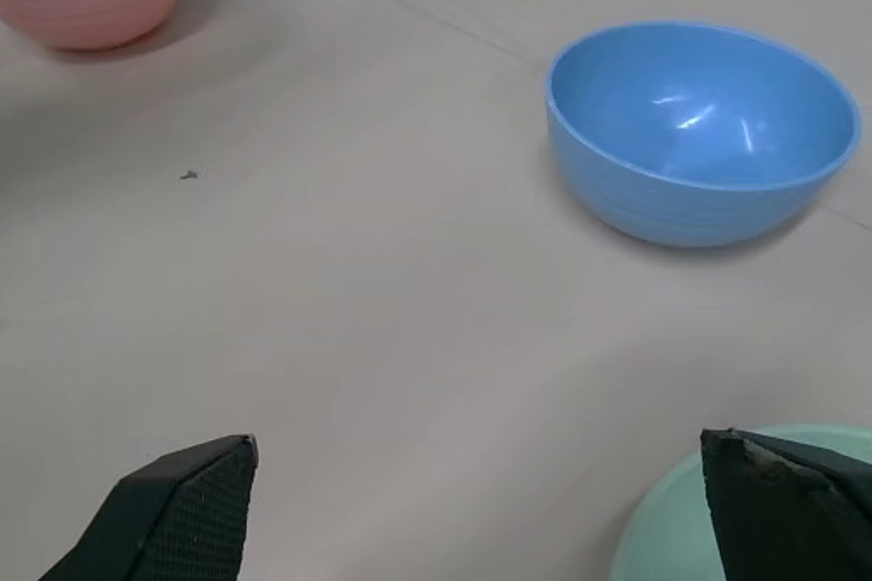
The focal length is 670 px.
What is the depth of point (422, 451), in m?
0.24
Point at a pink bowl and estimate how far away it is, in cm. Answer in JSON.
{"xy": [83, 2], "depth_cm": 35.3}
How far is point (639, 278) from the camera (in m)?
0.29
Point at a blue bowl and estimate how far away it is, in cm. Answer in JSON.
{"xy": [701, 129], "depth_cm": 31.4}
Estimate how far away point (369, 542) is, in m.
0.22
